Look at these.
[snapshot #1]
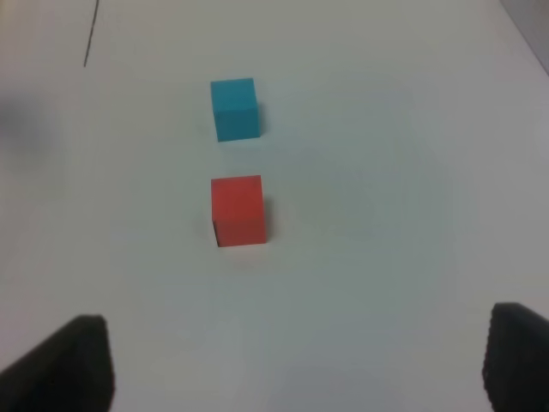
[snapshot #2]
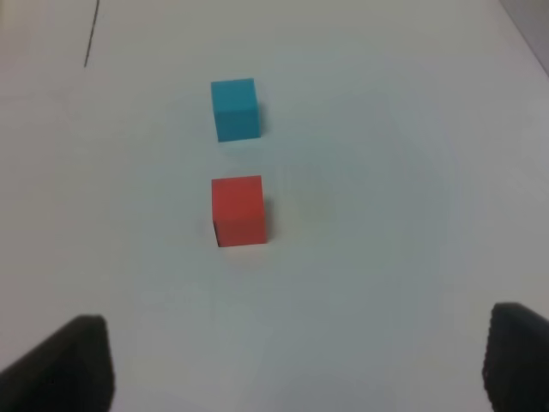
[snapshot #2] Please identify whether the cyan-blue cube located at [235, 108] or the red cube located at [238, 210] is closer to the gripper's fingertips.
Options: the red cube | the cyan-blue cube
the red cube
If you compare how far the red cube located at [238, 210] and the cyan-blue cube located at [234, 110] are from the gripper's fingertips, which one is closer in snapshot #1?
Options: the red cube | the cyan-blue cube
the red cube
